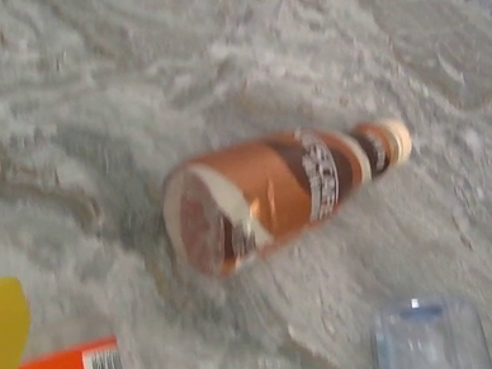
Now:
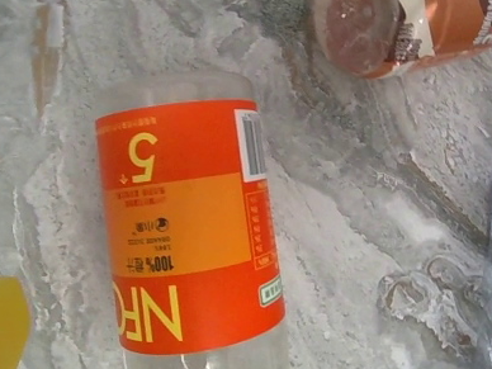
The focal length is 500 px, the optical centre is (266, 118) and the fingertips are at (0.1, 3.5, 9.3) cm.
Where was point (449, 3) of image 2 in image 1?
[271, 196]
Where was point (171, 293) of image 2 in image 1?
out of view
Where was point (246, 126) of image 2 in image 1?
[96, 366]
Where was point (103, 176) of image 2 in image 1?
out of view
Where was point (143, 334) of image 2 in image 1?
out of view
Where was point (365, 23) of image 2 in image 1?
[203, 229]
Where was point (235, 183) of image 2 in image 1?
out of view
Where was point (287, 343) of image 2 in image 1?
out of view
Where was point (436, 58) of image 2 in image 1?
[278, 242]
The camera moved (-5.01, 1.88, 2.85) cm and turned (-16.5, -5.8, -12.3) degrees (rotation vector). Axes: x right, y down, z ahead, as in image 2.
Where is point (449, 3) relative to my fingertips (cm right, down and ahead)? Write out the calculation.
Same point in image 1: (271, 196)
Lens distortion: small
Without the rotation = (271, 196) rotated by (16.5, 5.8, 12.3) degrees = (320, 57)
Parallax in x = 320 - 449 = -129 px
Pixels from centre = 320 - 266 = 54 px
Depth = (focal length * move right - pixels from centre * move ahead) / parallax = (500 * (-5.01) - 54 * 2.85) / (-129) = (-2505 - 153.9) / (-129) = -2658.9 / (-129) = 20.6 cm
Right of the camera = (x - centre x) * depth / focal length = (449 - 266) * 20.6 / 500 = 7.5 cm
Down from the camera = (y - centre y) * depth / focal length = (3 - 118) * 20.6 / 500 = -4.7 cm
From the fingertips = (right, down, depth) - fingertips = (7.5, -4.7, 20.6) - (0.1, 3.5, 9.3) = (7.4, -8.2, 11.3) cm
Is that point where the fingertips would close? no
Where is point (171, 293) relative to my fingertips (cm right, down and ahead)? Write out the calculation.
Same point in image 1: out of view, so can't triangulate
Depth by eye ~ 15.0 cm
Right of the camera = (x - centre x) * depth / focal length = (171 - 266) * 15.0 / 500 = -2.9 cm
Down from the camera = (y - centre y) * depth / focal length = (293 - 118) * 15.0 / 500 = 5.2 cm
From the fingertips = (right, down, depth) - fingertips = (-2.9, 5.2, 15.0) - (0.1, 3.5, 9.3) = (-3.0, 1.7, 5.7) cm
Is that point where the fingertips would close? no
